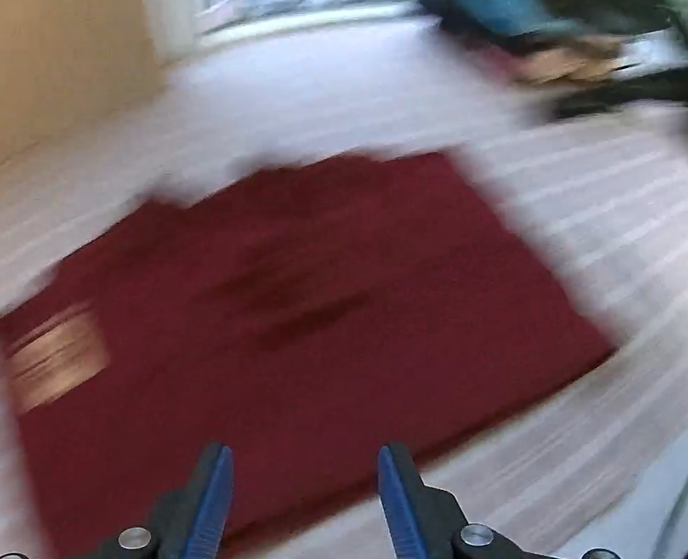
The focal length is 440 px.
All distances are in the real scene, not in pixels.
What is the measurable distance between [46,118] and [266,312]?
0.391 m

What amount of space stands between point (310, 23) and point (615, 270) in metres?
0.552

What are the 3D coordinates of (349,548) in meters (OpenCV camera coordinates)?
(0.005, 0.132, 0.188)

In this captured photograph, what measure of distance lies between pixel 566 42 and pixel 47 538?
0.673 meters

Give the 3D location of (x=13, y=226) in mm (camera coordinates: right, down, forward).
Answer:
(-308, -62, 326)

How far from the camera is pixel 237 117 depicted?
42.1cm

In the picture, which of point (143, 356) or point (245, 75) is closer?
point (143, 356)

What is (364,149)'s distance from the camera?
0.386 metres

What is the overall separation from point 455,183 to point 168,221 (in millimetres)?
238

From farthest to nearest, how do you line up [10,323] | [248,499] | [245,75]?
[245,75], [10,323], [248,499]

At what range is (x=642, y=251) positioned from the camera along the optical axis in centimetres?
33.1

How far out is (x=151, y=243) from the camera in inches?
12.08

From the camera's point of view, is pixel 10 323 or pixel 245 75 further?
pixel 245 75

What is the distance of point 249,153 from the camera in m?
0.379

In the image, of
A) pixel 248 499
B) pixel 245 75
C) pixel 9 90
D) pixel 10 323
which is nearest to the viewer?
pixel 248 499

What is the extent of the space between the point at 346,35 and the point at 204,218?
42.5 cm

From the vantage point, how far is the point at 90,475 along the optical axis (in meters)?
0.199

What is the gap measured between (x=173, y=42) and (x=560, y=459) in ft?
2.065

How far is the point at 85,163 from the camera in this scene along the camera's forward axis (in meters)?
0.381

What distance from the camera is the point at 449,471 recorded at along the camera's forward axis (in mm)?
214

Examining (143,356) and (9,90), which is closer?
(143,356)

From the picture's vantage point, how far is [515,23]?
0.439 metres

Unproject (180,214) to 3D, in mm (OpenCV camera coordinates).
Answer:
(-127, -53, 326)
